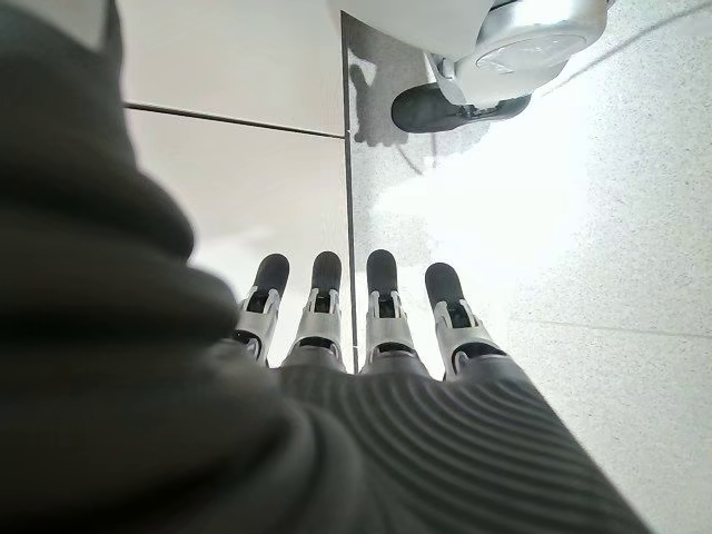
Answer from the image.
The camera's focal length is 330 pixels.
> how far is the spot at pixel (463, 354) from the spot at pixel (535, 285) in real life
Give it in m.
Approximately 0.522 m
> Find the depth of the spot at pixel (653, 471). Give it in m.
Approximately 0.515 m
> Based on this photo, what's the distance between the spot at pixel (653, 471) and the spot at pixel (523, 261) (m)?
Approximately 0.401 m
